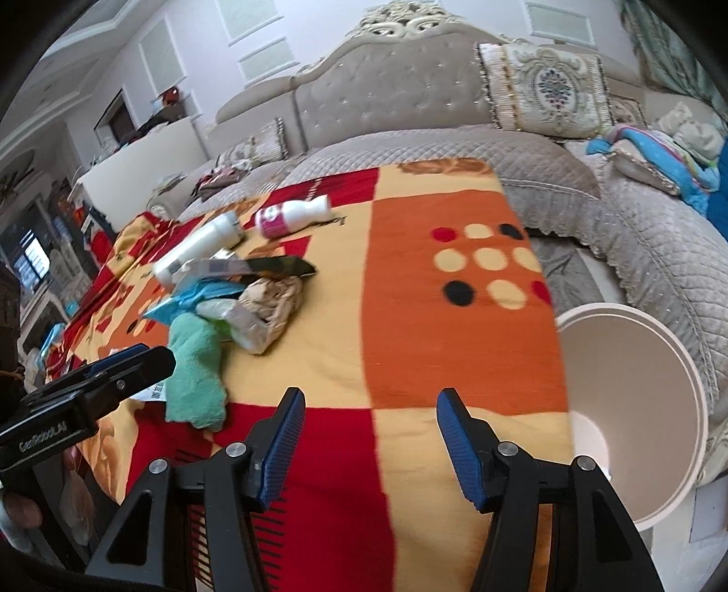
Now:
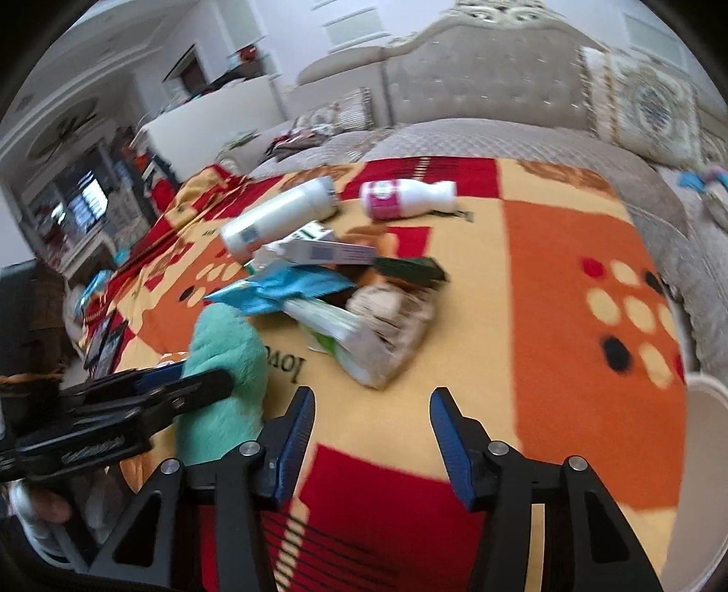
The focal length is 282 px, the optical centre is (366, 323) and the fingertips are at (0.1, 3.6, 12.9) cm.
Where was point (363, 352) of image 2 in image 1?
[243, 325]
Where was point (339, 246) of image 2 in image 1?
[232, 261]
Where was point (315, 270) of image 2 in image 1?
[217, 281]
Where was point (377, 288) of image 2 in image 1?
[256, 283]
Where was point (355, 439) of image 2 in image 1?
[249, 393]
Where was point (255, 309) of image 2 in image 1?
[178, 318]
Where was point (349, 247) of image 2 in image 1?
[241, 261]
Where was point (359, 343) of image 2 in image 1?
[238, 318]
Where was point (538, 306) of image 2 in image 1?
[388, 273]
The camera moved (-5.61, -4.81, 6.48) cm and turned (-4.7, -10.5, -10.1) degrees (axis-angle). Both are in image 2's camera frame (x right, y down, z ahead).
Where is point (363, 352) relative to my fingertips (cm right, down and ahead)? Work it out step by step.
In image 1: (243, 325)
Lens distortion: small
With the camera's turn undone = (243, 325) rotated by (4.7, 10.5, 10.1) degrees = (303, 286)
Disparity in y = 286 − 352 = -66 px
Pixels from centre = 286 − 323 = -37 px
Depth = (focal length × move down − pixels from centre × move ahead) / disparity = (282 × (-4.81) − (-37) × 6.48) / (-66) = (-1356.42 − (-239.76)) / (-66) = -1116.66 / (-66) = 16.9 cm
Right of the camera = (x − centre x) × depth / focal length = (363 − 366) × 16.9 / 282 = -0.2 cm
Down from the camera = (y − centre y) × depth / focal length = (352 − 323) × 16.9 / 282 = 1.7 cm
Offset = (right, down, depth) − fingertips = (-0.2, 1.7, 16.9) − (0.1, 3.6, 12.9) = (-0.3, -1.9, 4.0) cm
If I closed now, would that point be between the fingertips? no
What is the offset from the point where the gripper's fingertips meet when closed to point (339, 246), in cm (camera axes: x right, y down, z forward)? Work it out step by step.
In image 1: (232, 261)
Lens distortion: too large to triangulate
Depth ≈ 22.6 cm
Right of the camera ≈ -2.3 cm
Down from the camera ≈ -6.4 cm
Offset = (right, down, depth) − fingertips = (-2.3, -6.4, 22.6) − (0.1, 3.6, 12.9) = (-2.4, -10.0, 9.7) cm
If I closed now, would that point be between the fingertips? no
